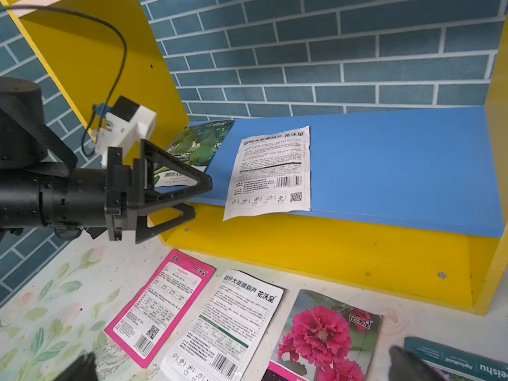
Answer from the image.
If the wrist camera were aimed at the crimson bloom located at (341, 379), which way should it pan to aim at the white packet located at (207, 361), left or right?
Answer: left
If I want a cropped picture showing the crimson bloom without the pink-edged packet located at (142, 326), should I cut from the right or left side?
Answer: left
